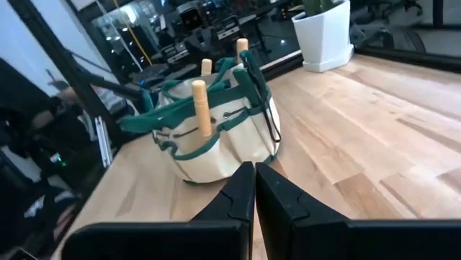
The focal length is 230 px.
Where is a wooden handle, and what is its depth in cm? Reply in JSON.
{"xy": [199, 87], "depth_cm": 27.3}
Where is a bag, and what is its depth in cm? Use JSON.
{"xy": [243, 141], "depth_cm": 32.6}
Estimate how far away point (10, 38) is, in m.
2.38
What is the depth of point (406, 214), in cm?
22.1
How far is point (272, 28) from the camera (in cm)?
350.9
